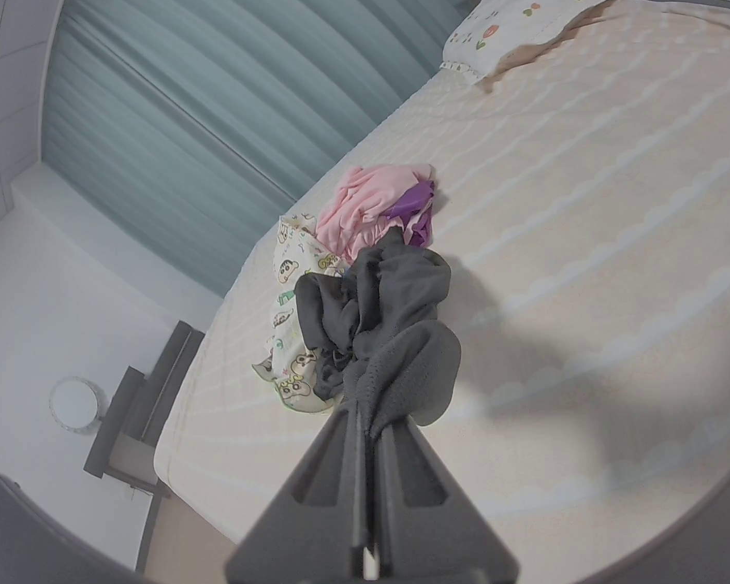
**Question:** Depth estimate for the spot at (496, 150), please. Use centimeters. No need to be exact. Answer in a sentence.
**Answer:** The spot at (496, 150) is at a depth of 34 centimeters.

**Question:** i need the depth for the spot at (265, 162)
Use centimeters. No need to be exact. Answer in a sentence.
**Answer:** The depth of the spot at (265, 162) is 161 centimeters.

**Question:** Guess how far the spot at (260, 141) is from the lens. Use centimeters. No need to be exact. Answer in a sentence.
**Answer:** The range from the camera to the spot at (260, 141) is 150 centimeters.

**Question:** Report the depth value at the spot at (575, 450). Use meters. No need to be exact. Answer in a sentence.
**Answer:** The spot at (575, 450) sits 0.13 meters from the camera.

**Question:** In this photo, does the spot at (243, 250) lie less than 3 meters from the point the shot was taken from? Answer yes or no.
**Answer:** yes

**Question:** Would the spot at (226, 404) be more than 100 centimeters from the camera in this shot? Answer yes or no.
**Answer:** no

